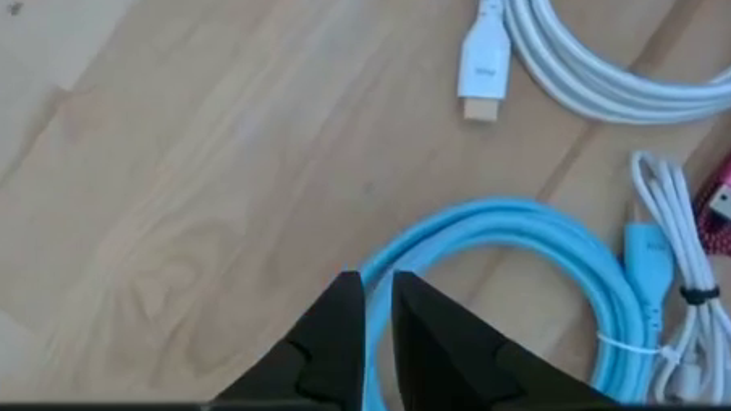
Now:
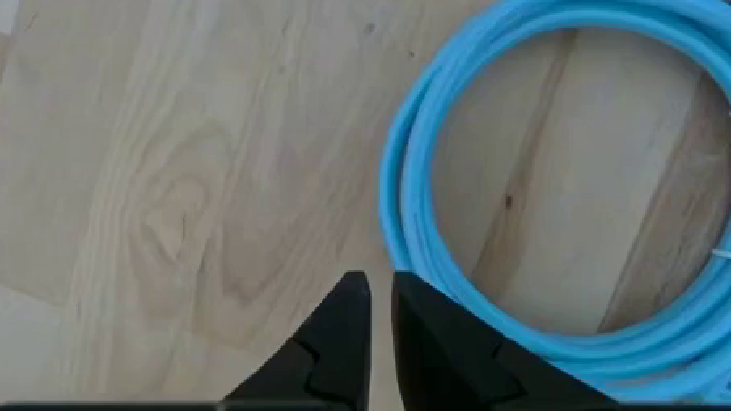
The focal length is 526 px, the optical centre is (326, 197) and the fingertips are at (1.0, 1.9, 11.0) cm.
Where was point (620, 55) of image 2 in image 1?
[535, 271]
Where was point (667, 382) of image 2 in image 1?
out of view
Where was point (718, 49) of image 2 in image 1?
[598, 287]
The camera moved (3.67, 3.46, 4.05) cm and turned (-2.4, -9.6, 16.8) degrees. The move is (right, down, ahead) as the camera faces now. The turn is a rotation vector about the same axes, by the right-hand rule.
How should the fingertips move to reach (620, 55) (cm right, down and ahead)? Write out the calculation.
In image 1: (535, 271)
Lens distortion: small
With the camera's turn undone = (535, 271) rotated by (2.4, 9.6, -16.8) degrees = (654, 172)
Parallax in y = 172 - 55 = 117 px
Pixels from centre = 172 - 197 = -25 px
Depth = (focal length * move down - pixels from centre * move ahead) / parallax = (526 * 3.46 - (-25) * 4.05) / 117 = (1819.96 - (-101.25)) / 117 = 1921.21 / 117 = 16.4 cm
Right of the camera ~ 9.3 cm
Down from the camera ~ -4.5 cm
From the fingertips = (right, down, depth) - fingertips = (9.3, -4.5, 16.4) - (1.0, 1.9, 11.0) = (8.3, -6.4, 5.4) cm
Between the fingers? no
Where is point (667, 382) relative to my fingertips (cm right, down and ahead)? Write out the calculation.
In image 1: out of view, so can't triangulate
Depth ~ 16.1 cm
Right of the camera ~ 10.6 cm
Down from the camera ~ 5.7 cm
From the fingertips = (right, down, depth) - fingertips = (10.6, 5.7, 16.1) - (1.0, 1.9, 11.0) = (9.6, 3.8, 5.1) cm
Between the fingers? no
